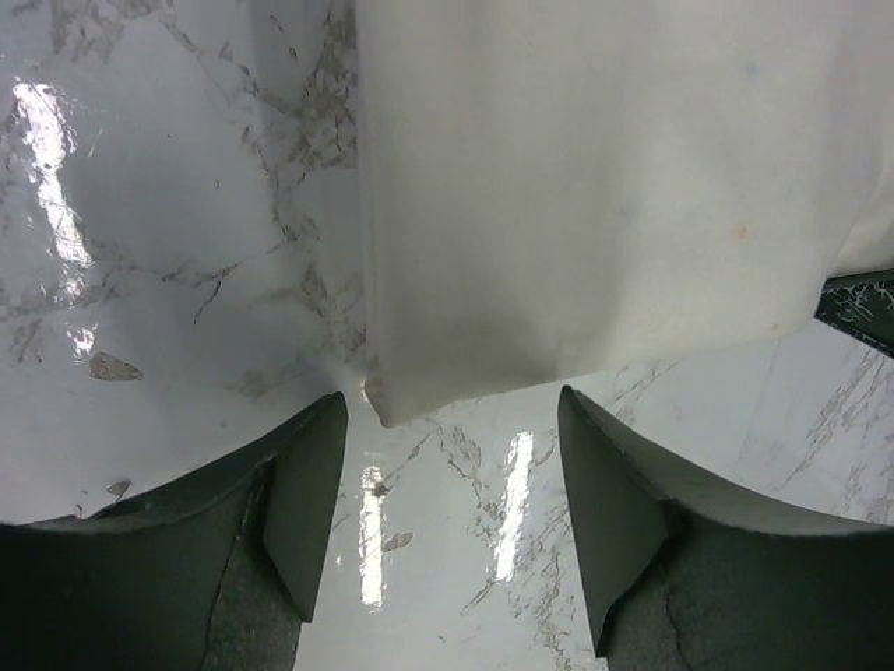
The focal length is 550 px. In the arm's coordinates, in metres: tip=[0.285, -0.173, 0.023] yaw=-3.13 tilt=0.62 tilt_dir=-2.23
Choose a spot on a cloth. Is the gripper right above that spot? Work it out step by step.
Cloth: at (606, 182)
Spot straight below the gripper: (444, 401)
Gap right in the image ~ 0.040 m
Gap up in the image ~ 0.059 m
Image right, in the arm's axes = (cos(yaw), sin(yaw)) = (cos(-3.13), sin(-3.13)) = (-1.000, -0.012)
Image up, in the arm's axes = (-sin(yaw), cos(yaw)) = (0.012, -1.000)
Move = gap right * image right + gap up * image up = 0.040 * (-1.000, -0.012) + 0.059 * (0.012, -1.000) = (-0.039, -0.059) m
Goal = tip + move = (0.285, -0.173) + (-0.039, -0.059) = (0.246, -0.232) m
Distance to move = sqrt((-0.039)**2 + (-0.059)**2) = 0.071 m
Lined up (within 0.02 m)? 0.071 >= 0.02, so no
